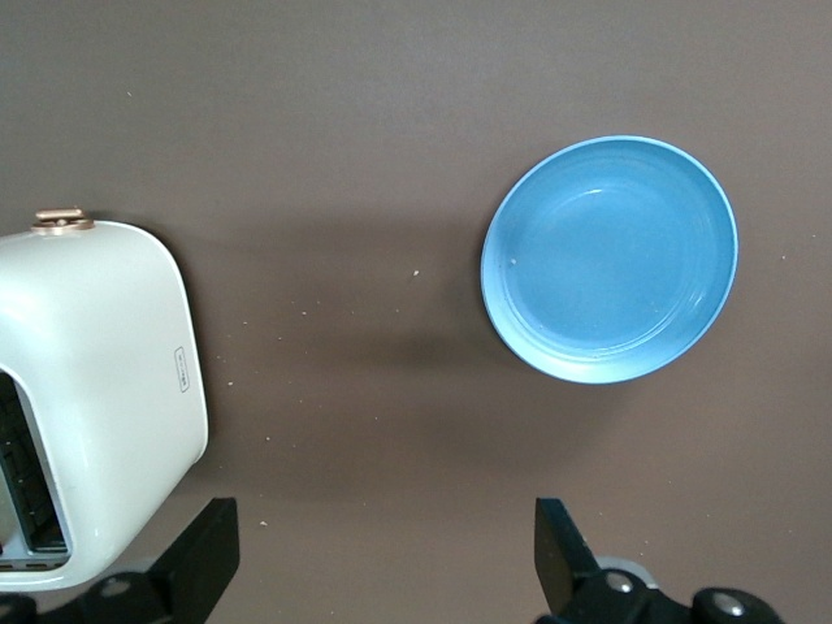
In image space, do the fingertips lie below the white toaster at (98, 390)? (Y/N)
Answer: Y.
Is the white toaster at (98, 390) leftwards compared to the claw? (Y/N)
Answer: Y
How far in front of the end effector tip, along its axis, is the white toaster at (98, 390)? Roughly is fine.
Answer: 14 cm.
